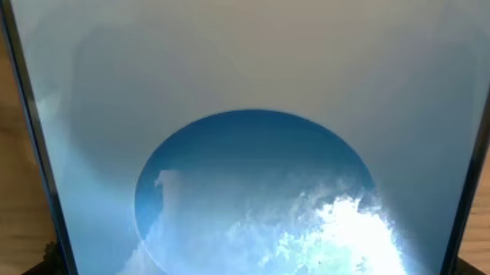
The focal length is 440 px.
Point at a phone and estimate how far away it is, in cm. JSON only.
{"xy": [262, 57], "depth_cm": 6.8}
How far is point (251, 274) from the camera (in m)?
0.09
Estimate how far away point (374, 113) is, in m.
0.07
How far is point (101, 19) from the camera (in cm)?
6.5
